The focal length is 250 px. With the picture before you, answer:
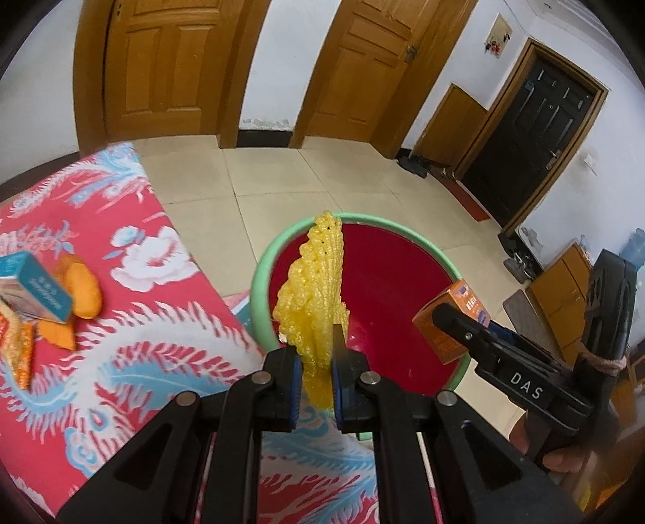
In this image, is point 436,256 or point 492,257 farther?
point 492,257

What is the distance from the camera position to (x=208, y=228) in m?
0.899

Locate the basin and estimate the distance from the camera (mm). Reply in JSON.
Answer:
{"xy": [257, 278], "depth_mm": 208}

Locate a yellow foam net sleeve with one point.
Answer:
(313,290)

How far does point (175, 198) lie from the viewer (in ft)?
3.070

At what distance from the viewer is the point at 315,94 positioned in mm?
1219

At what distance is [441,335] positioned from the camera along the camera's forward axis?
6.76 inches

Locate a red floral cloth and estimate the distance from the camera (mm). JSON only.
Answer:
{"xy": [132, 323], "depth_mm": 126}

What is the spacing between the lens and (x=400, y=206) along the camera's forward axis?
4.775 ft

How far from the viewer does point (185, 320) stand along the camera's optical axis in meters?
0.141

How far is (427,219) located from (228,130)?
4.404 feet

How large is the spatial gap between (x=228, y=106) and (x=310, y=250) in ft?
4.491

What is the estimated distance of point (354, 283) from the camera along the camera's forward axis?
0.390 metres

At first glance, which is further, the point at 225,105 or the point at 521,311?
the point at 521,311

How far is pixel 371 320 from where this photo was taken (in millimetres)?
435

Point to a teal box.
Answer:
(38,287)

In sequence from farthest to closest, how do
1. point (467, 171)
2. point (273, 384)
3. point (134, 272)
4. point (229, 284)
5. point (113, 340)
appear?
point (467, 171)
point (229, 284)
point (134, 272)
point (113, 340)
point (273, 384)

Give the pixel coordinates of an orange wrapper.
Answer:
(18,343)

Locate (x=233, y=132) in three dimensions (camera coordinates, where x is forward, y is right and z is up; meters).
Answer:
(1.217, -0.495, 0.771)

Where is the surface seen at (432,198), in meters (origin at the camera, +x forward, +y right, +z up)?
(1.723, 0.871, 0.530)

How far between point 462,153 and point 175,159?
8.459 feet

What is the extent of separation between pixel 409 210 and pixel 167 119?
1.642m

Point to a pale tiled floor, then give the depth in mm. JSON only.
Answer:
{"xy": [282, 177], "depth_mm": 1250}
